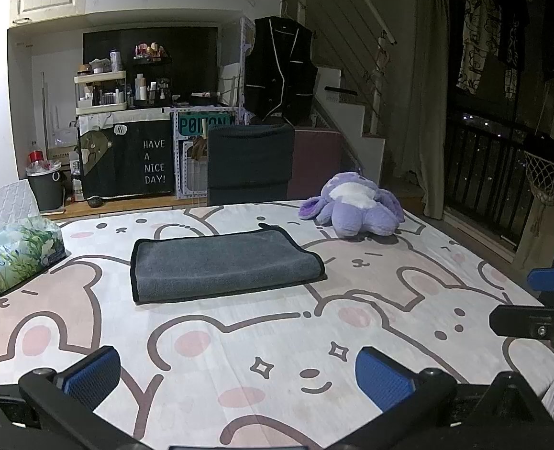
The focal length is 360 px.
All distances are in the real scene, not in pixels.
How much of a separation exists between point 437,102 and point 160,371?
10.643 feet

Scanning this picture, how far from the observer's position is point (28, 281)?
487 millimetres

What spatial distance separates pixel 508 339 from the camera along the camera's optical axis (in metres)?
0.46

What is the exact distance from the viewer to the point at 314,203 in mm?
846

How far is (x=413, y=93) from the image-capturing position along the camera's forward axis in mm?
3012

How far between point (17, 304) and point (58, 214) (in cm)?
187.7

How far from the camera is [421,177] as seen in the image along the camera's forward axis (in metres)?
3.16

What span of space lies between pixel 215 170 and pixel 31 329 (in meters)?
1.09

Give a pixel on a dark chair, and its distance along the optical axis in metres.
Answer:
[251, 161], 1.476 metres

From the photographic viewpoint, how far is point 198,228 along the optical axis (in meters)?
0.72

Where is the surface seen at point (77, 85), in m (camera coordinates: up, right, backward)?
(0.934, -1.227, -1.902)

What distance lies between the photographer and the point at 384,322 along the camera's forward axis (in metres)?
0.49

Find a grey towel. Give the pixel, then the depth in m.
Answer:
(222, 263), 0.577 m

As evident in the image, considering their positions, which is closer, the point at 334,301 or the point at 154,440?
the point at 154,440

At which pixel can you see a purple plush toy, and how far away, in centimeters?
(356, 204), 74.1 centimeters

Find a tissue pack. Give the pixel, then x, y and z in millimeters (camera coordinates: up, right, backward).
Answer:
[14, 252], at (-33, -414, -456)

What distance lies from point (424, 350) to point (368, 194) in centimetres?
43.6

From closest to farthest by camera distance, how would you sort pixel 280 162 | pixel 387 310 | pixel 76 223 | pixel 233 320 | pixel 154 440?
1. pixel 154 440
2. pixel 233 320
3. pixel 387 310
4. pixel 76 223
5. pixel 280 162

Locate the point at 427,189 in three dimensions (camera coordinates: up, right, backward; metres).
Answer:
(0.356, 1.394, -3.103)

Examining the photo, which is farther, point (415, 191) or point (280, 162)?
point (415, 191)

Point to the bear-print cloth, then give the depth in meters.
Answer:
(238, 347), 0.416 meters

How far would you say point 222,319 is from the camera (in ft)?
1.53
